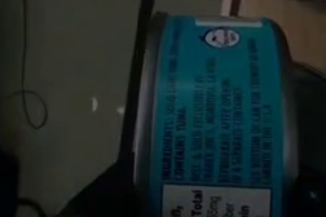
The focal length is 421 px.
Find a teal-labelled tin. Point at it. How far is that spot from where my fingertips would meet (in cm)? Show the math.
Where the fingertips would meet: at (220, 173), depth ≈ 11.0 cm
Teal-labelled tin: at (211, 160), depth ≈ 8.4 cm
Ahead = object depth − fingertip depth = 8.4 − 11.0 = -2.6 cm
Right of the fingertips ≈ -0.4 cm
Down from the fingertips ≈ -0.7 cm
Straight-line distance = √(ahead² + right² + down²) = √((-2.6)² + (-0.4)² + (-0.7)²) = 2.7 cm
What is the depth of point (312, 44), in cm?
18.3
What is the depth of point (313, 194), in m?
0.080
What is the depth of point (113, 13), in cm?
167.7
